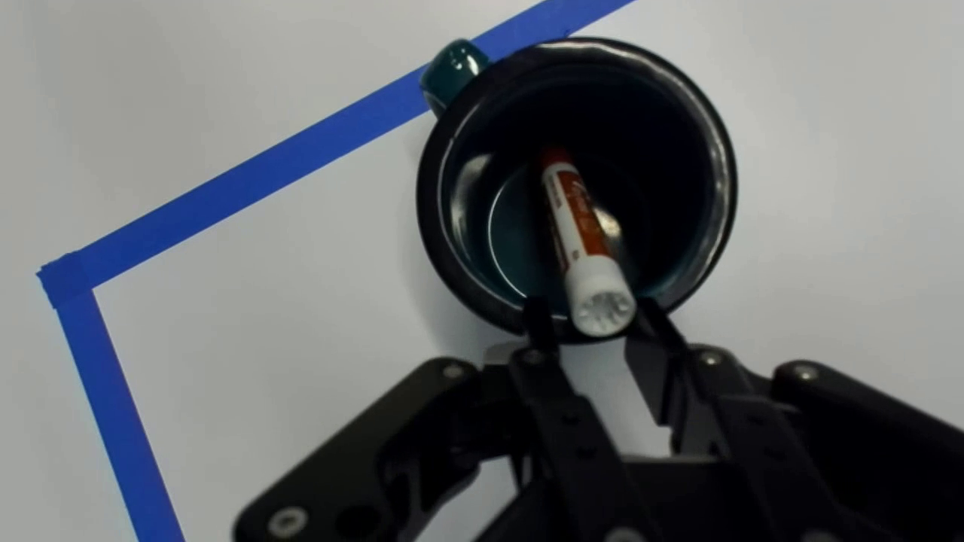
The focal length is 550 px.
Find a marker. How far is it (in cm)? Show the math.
Position in the image: (580, 217)
Edges: (554, 249), (609, 235)
Size in pixels = √((609 - 554)² + (249 - 235)²) = 57 px
Physical size ≈ 1.8 cm
Depth = focal length · physical size / size in pixels = 550 · 1.8 / 57 = 17.4 cm
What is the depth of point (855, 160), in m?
0.25
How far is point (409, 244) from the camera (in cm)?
27.8
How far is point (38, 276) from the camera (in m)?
0.30
